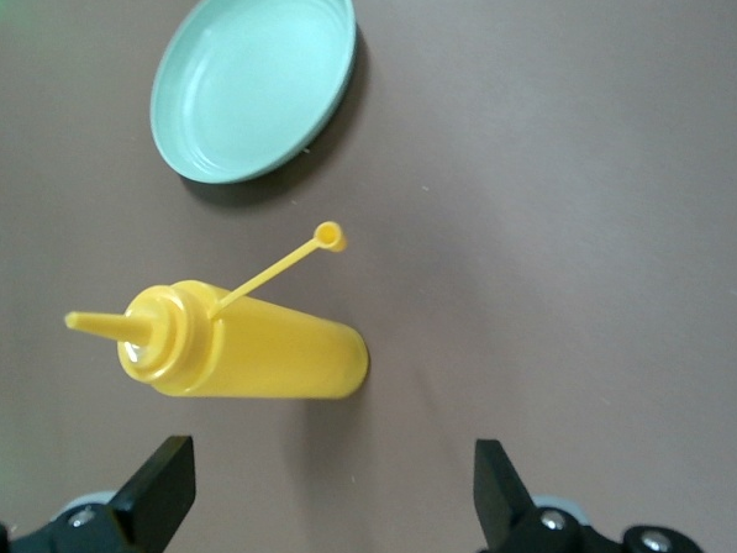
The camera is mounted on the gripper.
How far off is the mint-green plate near (252, 77) from whoever took this picture? (in mm) Roughly is fine.
I'd say 400 millimetres.

Estimate the camera's range to the yellow squeeze bottle near (257, 349). (in mm) Roughly is fine.
The yellow squeeze bottle near (257, 349) sits about 203 millimetres away.

What's the camera depth reading for the spot at (627, 24)? (in mm) Roughly is fine.
It's about 282 millimetres away.

I'd like to know the distance between the yellow squeeze bottle near (257, 349) and the mint-green plate near (252, 77). (in mm) Roughly is fine.
They're about 284 millimetres apart.

which is nearer, the spot at (411, 185) or the spot at (631, 120)
The spot at (631, 120) is nearer.

Quick one: depth of the spot at (251, 470)? (in mm) Roughly is fine.
I'd estimate 319 millimetres.

